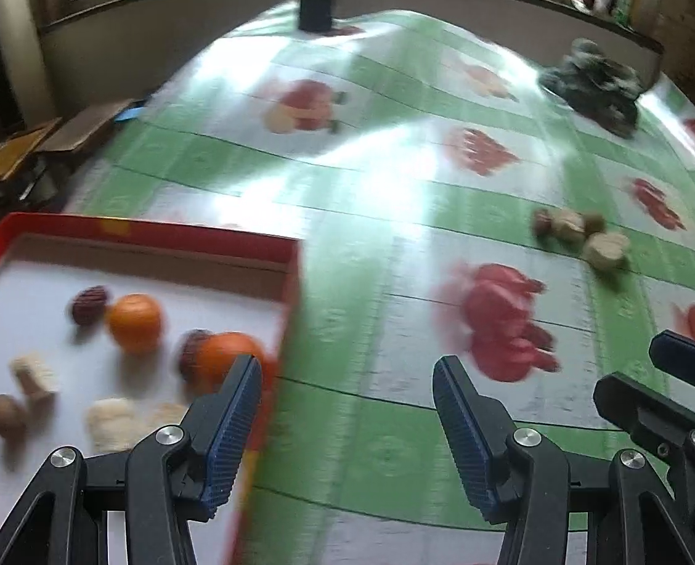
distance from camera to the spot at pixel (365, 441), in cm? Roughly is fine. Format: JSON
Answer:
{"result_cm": 17}
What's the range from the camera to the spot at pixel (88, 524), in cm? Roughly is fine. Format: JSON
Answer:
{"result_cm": 5}
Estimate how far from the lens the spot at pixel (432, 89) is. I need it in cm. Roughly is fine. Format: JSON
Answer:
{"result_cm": 42}
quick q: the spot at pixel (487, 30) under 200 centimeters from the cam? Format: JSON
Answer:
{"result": true}
